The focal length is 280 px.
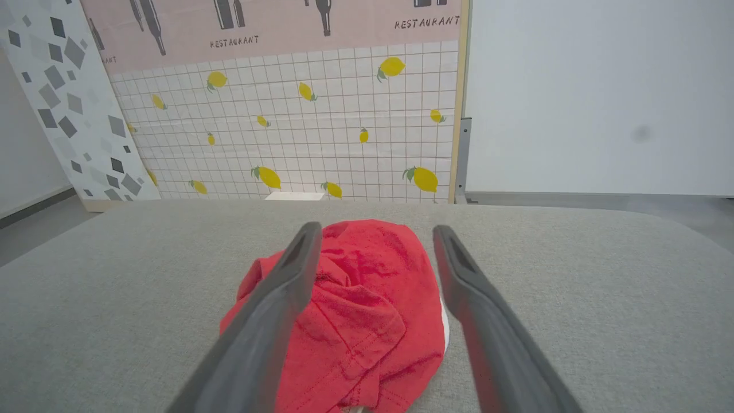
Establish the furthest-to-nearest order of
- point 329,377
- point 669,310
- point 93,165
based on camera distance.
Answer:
point 93,165 > point 669,310 > point 329,377

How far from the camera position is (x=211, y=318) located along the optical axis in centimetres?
27.6

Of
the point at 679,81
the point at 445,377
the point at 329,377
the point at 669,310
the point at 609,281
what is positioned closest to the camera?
the point at 329,377

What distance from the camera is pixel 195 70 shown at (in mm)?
938

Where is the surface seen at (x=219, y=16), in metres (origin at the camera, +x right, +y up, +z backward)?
(-0.445, 0.571, -0.841)

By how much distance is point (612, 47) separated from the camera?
78.9cm

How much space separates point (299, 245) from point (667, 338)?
315 millimetres

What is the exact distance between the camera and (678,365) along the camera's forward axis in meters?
0.20

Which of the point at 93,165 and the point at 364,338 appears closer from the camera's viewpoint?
the point at 364,338

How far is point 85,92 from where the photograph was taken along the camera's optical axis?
1.07 m

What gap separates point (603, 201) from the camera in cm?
100.3

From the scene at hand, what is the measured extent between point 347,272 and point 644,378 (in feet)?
0.79

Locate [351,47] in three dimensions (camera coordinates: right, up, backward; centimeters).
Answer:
(-4.4, 45.3, -81.6)

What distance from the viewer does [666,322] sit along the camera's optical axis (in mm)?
235

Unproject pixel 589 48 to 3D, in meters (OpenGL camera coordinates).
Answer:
(0.649, 0.456, -0.802)

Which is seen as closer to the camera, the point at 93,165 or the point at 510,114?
the point at 510,114

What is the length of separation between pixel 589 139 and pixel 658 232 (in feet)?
2.29

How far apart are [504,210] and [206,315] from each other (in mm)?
413

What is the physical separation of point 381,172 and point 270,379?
924mm

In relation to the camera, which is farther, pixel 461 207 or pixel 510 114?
pixel 510 114

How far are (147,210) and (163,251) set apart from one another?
20.8cm

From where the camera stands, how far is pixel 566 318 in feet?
0.81

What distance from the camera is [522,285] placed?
28.3cm
